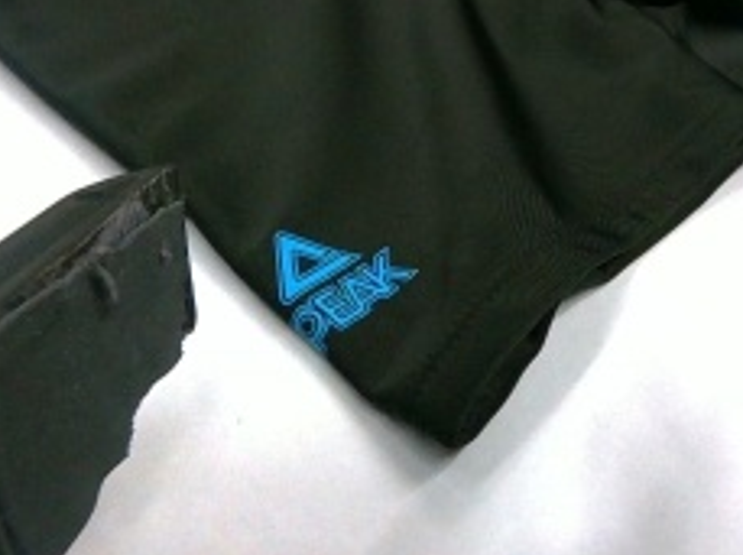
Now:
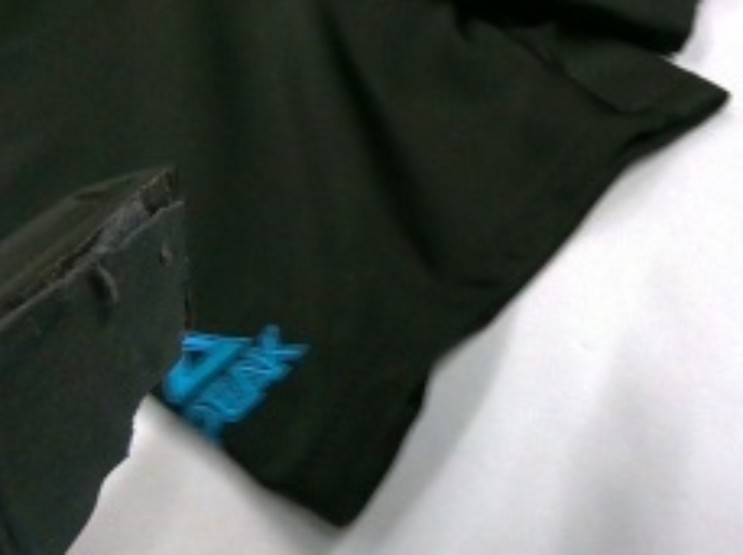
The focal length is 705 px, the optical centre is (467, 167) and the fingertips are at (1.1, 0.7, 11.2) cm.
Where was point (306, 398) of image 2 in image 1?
[420, 317]
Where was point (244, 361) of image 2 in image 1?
[354, 276]
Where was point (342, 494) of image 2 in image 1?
[452, 417]
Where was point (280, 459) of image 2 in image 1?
[388, 373]
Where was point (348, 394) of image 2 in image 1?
[463, 320]
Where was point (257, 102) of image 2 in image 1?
[382, 38]
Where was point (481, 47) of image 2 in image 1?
[611, 17]
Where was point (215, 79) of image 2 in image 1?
[341, 13]
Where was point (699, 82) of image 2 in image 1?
out of view
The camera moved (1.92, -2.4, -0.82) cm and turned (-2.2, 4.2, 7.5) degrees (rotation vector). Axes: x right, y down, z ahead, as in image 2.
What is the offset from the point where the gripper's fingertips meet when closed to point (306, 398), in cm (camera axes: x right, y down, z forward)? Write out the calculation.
In image 1: (420, 317)
Lens distortion: small
Corrected for the turn = (420, 317) rotated by (2.2, -4.2, -7.5) degrees = (387, 298)
Parallax in y = 298 − 398 = -100 px
Pixels from centre = 298 − 167 = 131 px
Depth = (focal length × move down − pixels from centre × move ahead) / parallax = (705 × (-2.4) − 131 × (-0.82)) / (-100) = (-1692 − (-107.42)) / (-100) = -1584.58 / (-100) = 15.8 cm
Right of the camera = (x − centre x) × depth / focal length = (306 − 467) × 15.8 / 705 = -3.6 cm
Down from the camera = (y − centre y) × depth / focal length = (398 − 167) × 15.8 / 705 = 5.2 cm
Offset = (right, down, depth) − fingertips = (-3.6, 5.2, 15.8) − (1.1, 0.7, 11.2) = (-4.7, 4.5, 4.6) cm
Would the fingertips close on that exact spot? no
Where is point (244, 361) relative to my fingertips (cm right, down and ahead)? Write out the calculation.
In image 1: (354, 276)
Lens distortion: small
Corrected for the turn = (354, 276) rotated by (2.2, -4.2, -7.5) degrees = (315, 267)
Parallax in y = 267 − 361 = -94 px
Pixels from centre = 267 − 167 = 100 px
Depth = (focal length × move down − pixels from centre × move ahead) / parallax = (705 × (-2.4) − 100 × (-0.82)) / (-94) = (-1692 − (-82)) / (-94) = -1610 / (-94) = 17.1 cm
Right of the camera = (x − centre x) × depth / focal length = (244 − 467) × 17.1 / 705 = -5.4 cm
Down from the camera = (y − centre y) × depth / focal length = (361 − 167) × 17.1 / 705 = 4.7 cm
Offset = (right, down, depth) − fingertips = (-5.4, 4.7, 17.1) − (1.1, 0.7, 11.2) = (-6.5, 4.0, 5.9) cm
Would the fingertips close on that exact spot? no
